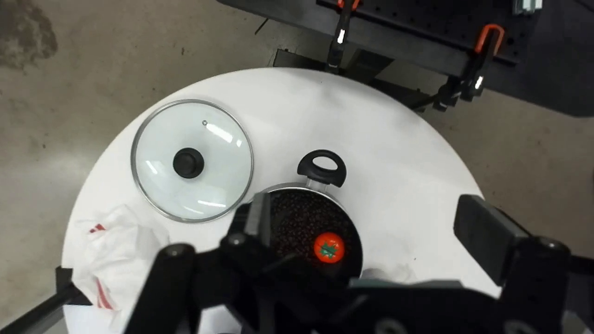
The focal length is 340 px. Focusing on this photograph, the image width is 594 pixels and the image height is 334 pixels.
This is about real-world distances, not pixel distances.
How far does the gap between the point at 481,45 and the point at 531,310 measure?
48.7 centimetres

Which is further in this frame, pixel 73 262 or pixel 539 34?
pixel 73 262

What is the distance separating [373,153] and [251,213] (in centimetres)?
56.8

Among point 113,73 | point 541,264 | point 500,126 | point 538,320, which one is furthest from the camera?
point 113,73

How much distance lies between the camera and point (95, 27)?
1.520m

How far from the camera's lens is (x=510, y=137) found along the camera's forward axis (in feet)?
4.392

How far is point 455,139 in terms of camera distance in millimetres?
1351

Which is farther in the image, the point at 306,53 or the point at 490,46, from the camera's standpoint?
the point at 306,53

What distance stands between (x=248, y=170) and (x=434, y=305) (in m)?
0.624

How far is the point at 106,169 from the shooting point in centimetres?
72.3

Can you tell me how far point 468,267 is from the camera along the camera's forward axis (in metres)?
0.681

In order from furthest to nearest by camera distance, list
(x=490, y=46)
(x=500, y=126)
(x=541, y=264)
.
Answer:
(x=500, y=126) > (x=490, y=46) > (x=541, y=264)

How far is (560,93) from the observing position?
48.9cm

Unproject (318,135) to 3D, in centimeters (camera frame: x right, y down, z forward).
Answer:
(4.4, -6.4, 68.3)

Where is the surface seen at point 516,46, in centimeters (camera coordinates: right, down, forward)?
(30.3, -16.7, 47.0)

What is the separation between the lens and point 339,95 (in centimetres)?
66.7

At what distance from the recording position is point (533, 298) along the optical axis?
84mm

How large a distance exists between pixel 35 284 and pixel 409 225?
182.0cm

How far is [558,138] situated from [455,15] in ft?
3.869

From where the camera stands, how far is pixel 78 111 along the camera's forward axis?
5.110 feet

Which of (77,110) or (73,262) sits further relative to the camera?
(77,110)

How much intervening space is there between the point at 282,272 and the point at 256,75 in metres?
0.631

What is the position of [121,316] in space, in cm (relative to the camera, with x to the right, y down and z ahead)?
(-37.3, 31.7, 72.5)
